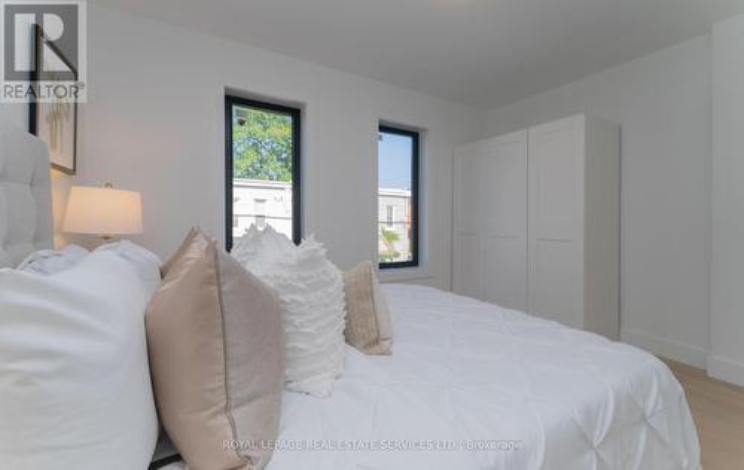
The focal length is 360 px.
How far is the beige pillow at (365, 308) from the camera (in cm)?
130.1
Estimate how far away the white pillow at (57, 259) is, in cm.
84.2
